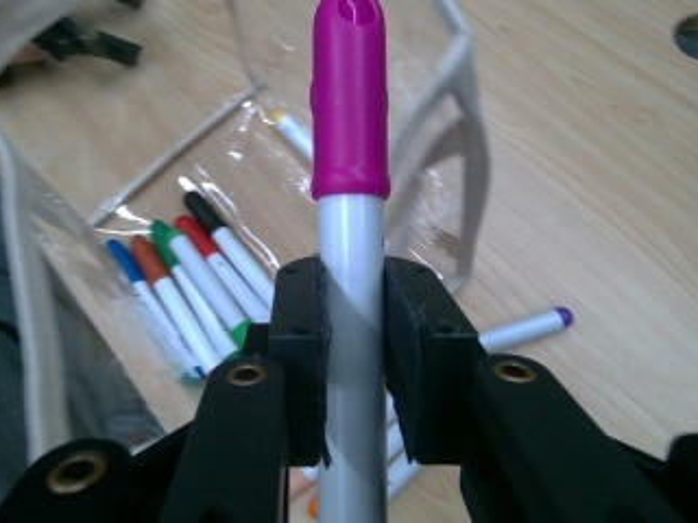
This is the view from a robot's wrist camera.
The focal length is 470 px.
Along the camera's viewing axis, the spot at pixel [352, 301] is 9.4 cm out.
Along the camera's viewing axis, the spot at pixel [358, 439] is 9.1 cm out.
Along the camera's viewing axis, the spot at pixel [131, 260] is 34.4 cm out.
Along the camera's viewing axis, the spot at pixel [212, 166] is 38.4 cm out.
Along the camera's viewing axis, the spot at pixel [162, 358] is 33.0 cm out.
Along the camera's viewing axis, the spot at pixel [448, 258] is 34.7 cm out.
